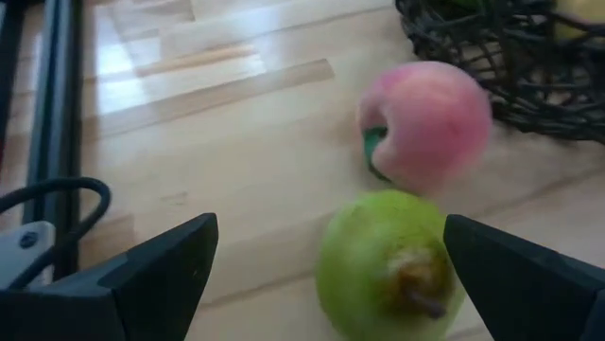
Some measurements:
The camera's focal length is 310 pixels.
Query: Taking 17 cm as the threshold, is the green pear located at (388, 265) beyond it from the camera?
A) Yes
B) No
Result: B
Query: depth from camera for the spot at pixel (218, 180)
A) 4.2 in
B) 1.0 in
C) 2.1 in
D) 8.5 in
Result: D
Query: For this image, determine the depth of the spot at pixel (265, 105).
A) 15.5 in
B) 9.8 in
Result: B
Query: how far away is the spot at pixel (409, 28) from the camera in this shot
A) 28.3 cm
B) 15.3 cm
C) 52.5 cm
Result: A
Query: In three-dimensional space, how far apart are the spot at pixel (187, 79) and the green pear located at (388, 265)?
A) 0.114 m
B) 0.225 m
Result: B
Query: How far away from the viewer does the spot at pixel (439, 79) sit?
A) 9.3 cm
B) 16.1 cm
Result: B
